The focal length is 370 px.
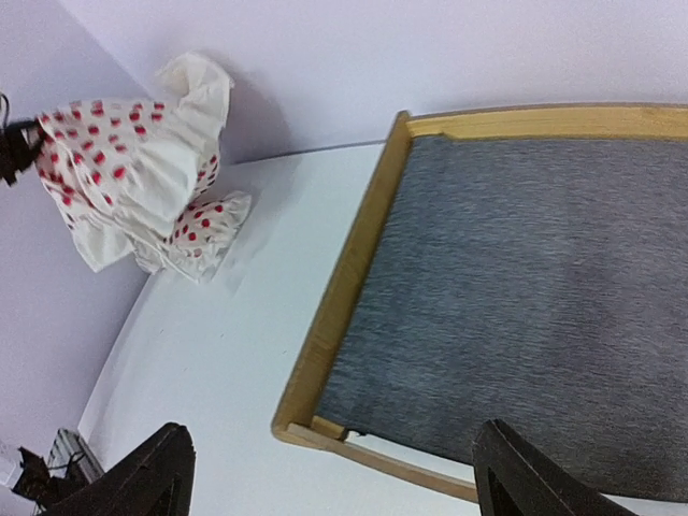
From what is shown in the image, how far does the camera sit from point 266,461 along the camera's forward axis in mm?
380

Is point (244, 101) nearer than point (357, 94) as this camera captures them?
No

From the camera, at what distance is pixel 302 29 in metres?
0.471

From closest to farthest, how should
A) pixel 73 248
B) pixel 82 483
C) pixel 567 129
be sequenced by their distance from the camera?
1. pixel 567 129
2. pixel 82 483
3. pixel 73 248

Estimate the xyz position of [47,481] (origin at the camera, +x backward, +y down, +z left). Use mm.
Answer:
(-403, 368, 478)

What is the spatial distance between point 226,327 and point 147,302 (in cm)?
28.5

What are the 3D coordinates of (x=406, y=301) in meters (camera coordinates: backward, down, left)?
(-0.319, 0.037, -0.062)

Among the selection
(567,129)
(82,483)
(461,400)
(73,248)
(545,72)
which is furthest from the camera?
(73,248)

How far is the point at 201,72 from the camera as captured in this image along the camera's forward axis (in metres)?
0.529

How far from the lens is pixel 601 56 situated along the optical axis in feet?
1.062

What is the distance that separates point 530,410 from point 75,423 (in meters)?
0.861

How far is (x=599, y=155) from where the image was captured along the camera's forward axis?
0.959ft

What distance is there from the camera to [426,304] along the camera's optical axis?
1.017 ft

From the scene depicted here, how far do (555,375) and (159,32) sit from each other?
0.768 m

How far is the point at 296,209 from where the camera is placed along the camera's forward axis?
1.986 ft

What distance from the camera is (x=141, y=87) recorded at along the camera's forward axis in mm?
708

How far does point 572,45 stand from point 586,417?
1.339 feet

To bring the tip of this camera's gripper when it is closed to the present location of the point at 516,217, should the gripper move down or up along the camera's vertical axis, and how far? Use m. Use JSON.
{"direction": "up", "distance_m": 0.089}

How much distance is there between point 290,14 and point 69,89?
508 millimetres

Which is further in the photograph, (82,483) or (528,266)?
(82,483)

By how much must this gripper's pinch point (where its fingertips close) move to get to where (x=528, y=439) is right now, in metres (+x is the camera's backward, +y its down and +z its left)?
(-0.118, 0.073, -0.133)

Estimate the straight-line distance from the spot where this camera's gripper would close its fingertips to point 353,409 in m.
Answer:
0.204

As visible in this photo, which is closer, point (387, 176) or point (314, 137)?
point (387, 176)

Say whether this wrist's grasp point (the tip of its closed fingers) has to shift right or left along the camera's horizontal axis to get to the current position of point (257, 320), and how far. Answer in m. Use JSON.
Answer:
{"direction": "left", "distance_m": 0.111}

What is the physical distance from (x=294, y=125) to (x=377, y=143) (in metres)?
0.179

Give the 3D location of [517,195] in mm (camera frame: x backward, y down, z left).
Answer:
(-319, -60, -172)

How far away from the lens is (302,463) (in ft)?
1.174
